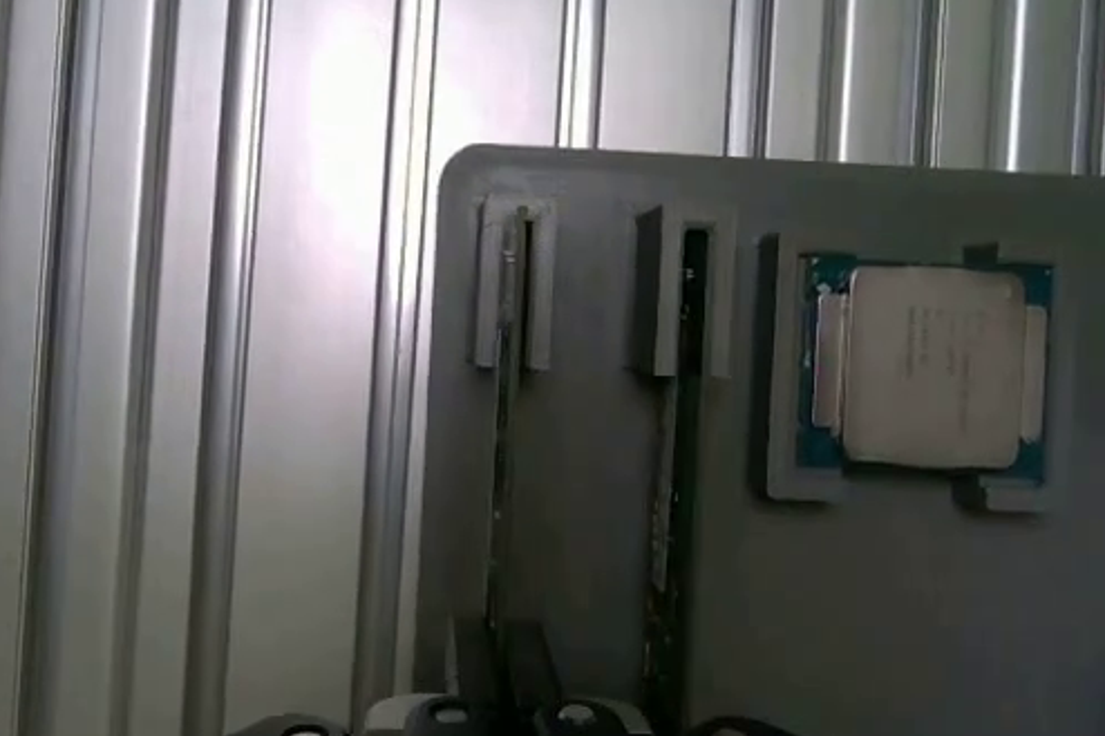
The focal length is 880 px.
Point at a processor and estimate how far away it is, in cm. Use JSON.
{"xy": [931, 368], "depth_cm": 18.4}
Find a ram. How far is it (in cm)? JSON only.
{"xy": [499, 441], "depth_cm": 19.3}
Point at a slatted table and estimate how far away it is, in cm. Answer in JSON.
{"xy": [162, 329], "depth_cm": 20.9}
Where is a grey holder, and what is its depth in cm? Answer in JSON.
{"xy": [875, 665], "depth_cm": 19.6}
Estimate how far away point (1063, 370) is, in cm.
18.7
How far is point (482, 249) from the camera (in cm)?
17.9
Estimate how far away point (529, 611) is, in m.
0.196
